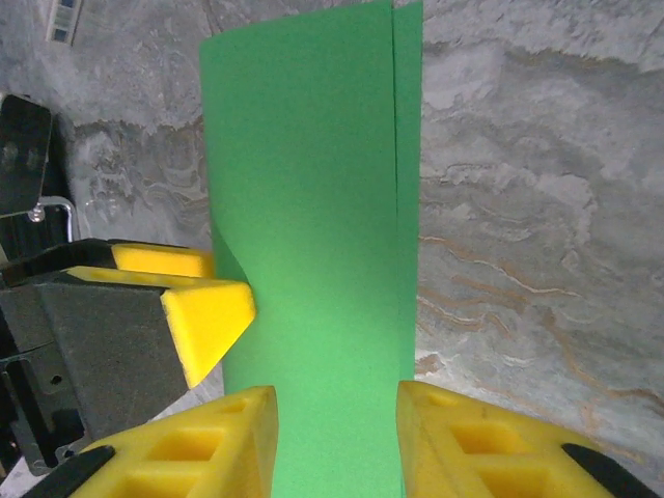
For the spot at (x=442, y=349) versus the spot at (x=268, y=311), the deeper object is the spot at (x=268, y=311).
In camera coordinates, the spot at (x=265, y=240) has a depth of 6.3 inches.
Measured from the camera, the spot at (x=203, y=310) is 5.5 inches away.
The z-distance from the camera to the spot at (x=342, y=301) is 5.7 inches.
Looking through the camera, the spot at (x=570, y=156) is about 3.8 inches away.
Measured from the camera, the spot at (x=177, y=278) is 5.9 inches away.
